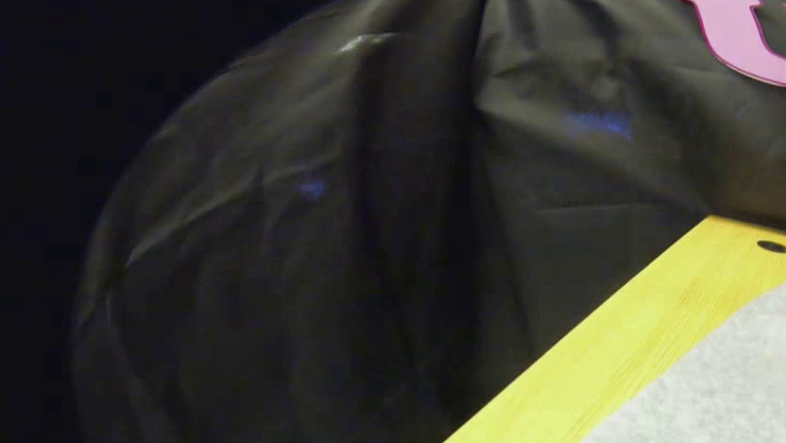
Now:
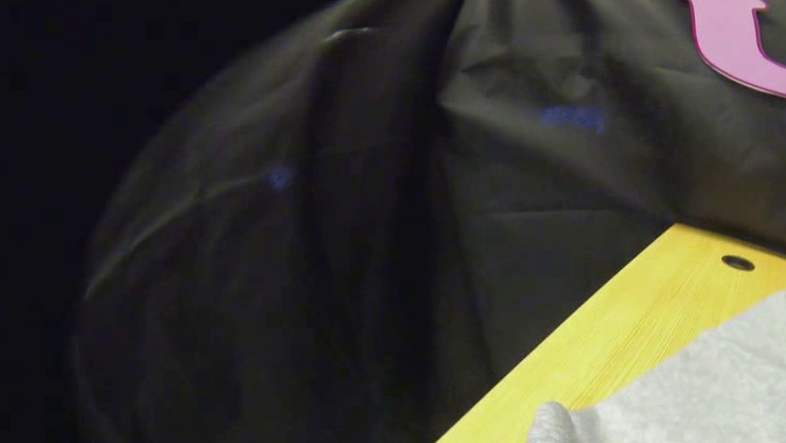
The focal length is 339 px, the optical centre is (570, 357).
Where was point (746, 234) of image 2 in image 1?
[777, 221]
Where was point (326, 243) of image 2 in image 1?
[378, 230]
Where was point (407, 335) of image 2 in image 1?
[455, 323]
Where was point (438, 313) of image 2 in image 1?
[485, 305]
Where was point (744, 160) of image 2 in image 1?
[767, 150]
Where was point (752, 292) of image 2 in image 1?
out of view
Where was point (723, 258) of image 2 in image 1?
[758, 243]
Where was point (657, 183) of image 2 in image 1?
[688, 176]
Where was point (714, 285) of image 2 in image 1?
[751, 266]
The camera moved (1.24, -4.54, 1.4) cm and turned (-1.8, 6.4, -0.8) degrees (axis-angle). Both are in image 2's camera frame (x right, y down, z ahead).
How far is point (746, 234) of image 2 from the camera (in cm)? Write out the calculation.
Same point in image 1: (777, 221)
Lens distortion: too large to triangulate
Estimated depth ≈ 51.9 cm
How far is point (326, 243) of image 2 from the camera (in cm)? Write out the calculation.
Same point in image 1: (378, 230)
Lens distortion: too large to triangulate
Estimated depth ≈ 32.0 cm
